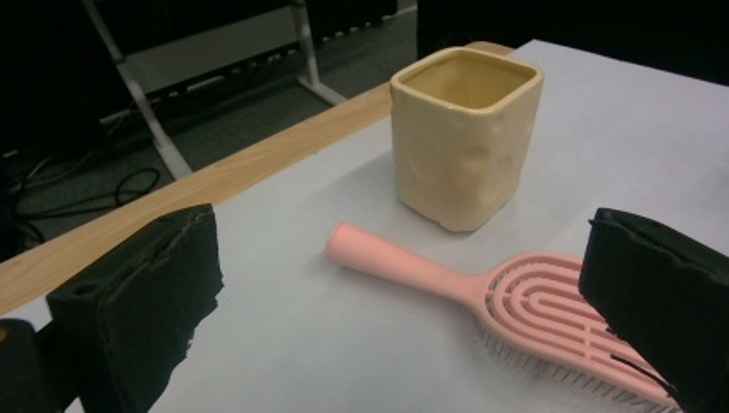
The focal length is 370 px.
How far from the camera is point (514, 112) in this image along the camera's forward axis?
0.232 meters

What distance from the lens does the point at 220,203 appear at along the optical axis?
13.66 inches

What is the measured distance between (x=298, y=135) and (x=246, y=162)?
7.3 centimetres

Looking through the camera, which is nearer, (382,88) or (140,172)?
(382,88)

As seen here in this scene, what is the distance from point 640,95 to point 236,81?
6.440 feet

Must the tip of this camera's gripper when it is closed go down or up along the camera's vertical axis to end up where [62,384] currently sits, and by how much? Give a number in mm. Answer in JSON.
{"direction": "down", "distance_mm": 19}

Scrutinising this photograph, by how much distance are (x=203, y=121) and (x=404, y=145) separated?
1.692 meters

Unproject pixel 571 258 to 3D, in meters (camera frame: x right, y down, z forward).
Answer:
(0.126, 0.031, 0.226)

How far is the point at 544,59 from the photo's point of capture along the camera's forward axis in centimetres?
50.5

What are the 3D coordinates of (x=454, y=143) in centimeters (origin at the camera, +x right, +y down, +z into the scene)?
(5.7, -4.0, 23.5)

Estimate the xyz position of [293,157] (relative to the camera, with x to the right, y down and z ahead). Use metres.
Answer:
(-0.081, -0.057, 0.426)

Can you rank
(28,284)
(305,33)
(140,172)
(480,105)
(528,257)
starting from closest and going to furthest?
(528,257), (480,105), (28,284), (140,172), (305,33)

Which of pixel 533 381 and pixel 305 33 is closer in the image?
pixel 533 381

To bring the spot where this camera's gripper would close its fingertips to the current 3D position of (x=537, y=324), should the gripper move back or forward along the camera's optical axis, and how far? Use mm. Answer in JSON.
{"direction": "forward", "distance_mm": 88}

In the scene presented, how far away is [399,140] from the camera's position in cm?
27.2

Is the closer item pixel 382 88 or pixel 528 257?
pixel 528 257

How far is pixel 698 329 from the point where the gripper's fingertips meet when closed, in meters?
0.070

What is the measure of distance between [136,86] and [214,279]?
159.6 centimetres

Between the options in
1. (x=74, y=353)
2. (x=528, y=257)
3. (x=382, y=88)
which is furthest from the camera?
(x=382, y=88)

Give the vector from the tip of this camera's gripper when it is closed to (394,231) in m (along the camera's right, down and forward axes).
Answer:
(0.015, 0.012, 0.189)

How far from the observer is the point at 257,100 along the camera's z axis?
1.838 m

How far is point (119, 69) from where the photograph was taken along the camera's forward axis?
4.307ft

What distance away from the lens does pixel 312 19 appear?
84.18 inches

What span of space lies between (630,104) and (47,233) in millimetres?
1645

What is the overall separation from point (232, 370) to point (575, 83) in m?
0.477

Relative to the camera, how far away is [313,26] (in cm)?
217.0

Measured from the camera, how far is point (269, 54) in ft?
6.738
